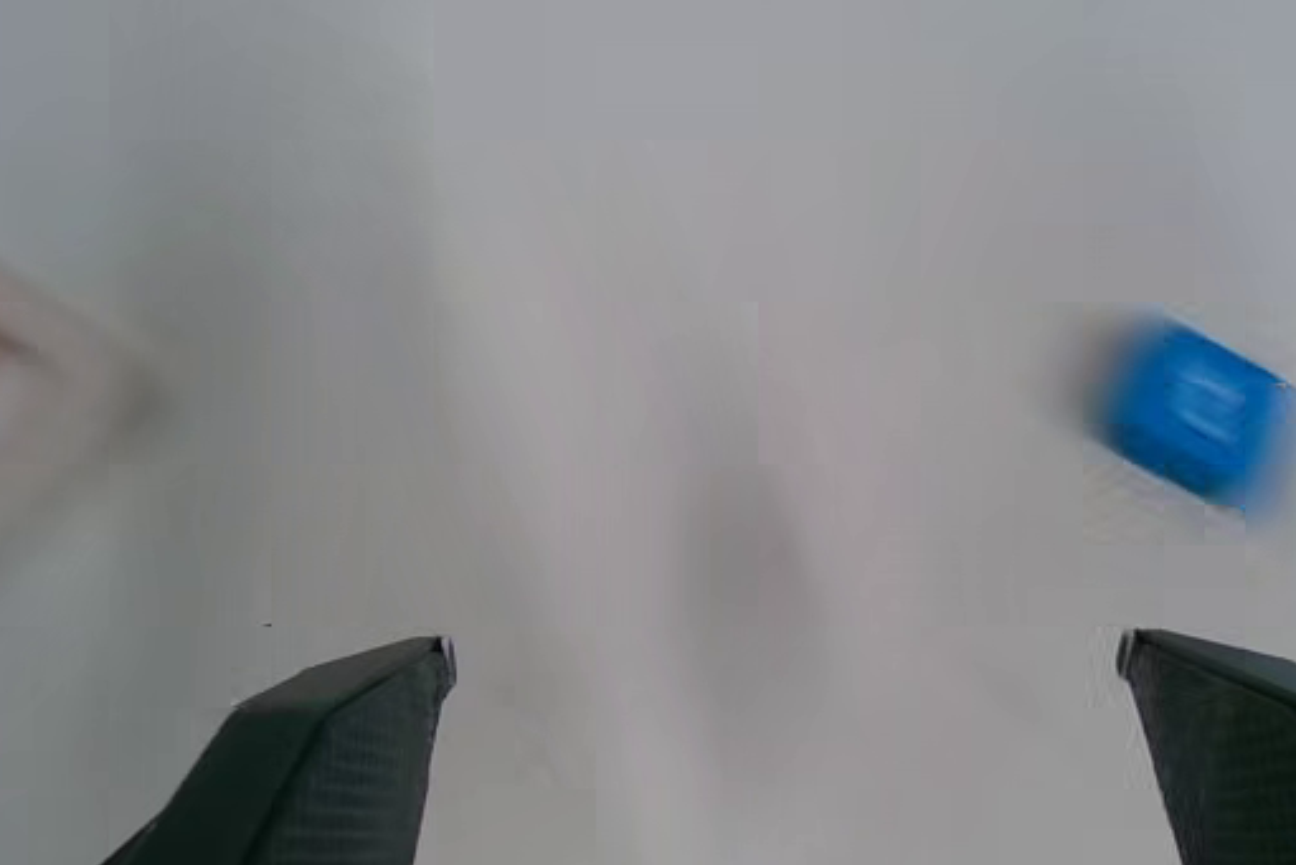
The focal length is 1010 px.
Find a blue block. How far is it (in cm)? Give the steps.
Pixel: (1195, 412)
Edge pixels: (1107, 368), (1286, 458)
Size in the image = sqrt((1286 - 1107)**2 + (458 - 368)**2) = 200 px
Physical size ~ 3.8 cm
Depth = focal length * physical size / size in the image = 1010 * 3.8 / 200 = 19.2 cm
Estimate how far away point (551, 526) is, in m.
0.183
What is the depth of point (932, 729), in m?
0.174
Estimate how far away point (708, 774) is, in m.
0.169
